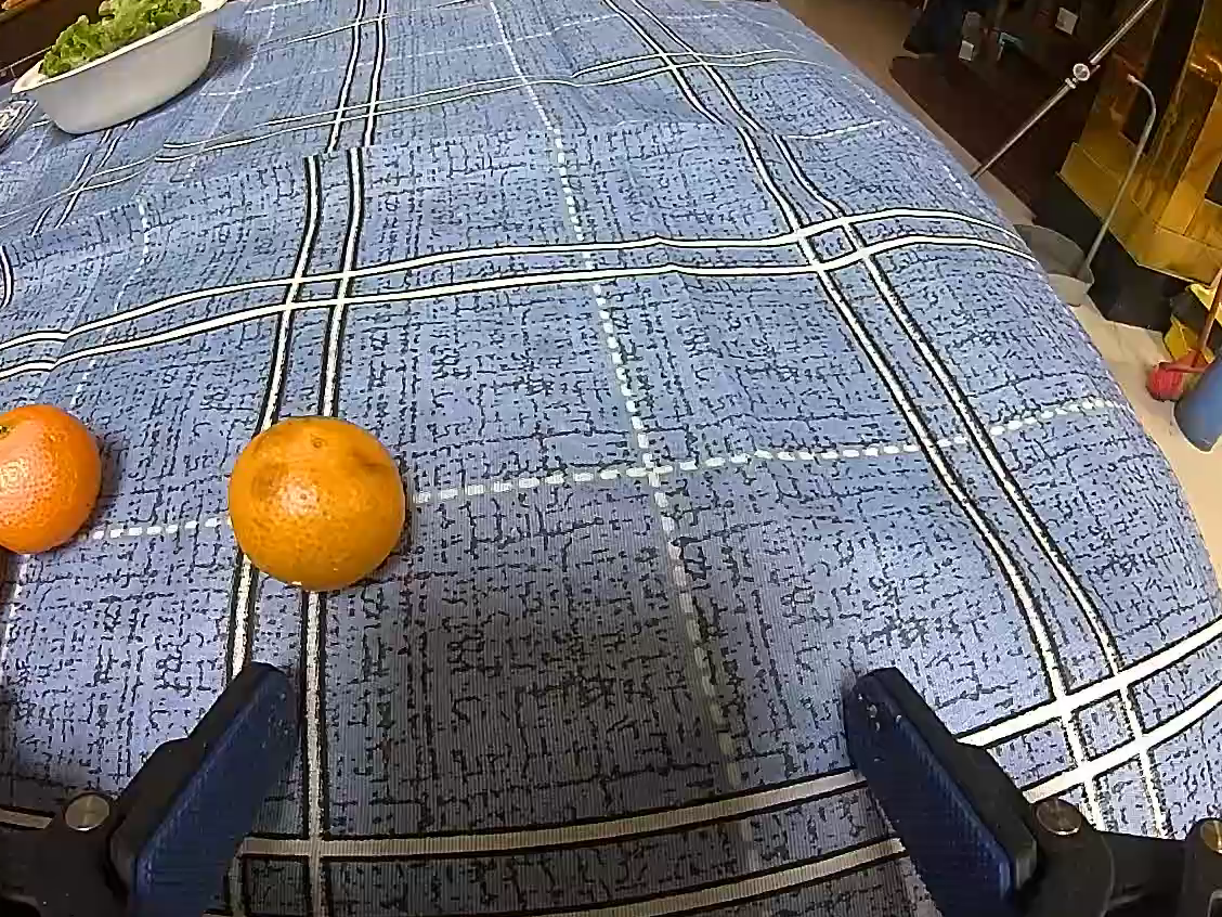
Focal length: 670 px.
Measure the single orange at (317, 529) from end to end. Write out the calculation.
True size: about 3.2 cm
Opposite edges: (317, 416), (317, 592)
Apparent size = 592 - 416 = 176 px
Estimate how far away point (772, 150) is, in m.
0.222
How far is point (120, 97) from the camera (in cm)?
26.9
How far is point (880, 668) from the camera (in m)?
0.102
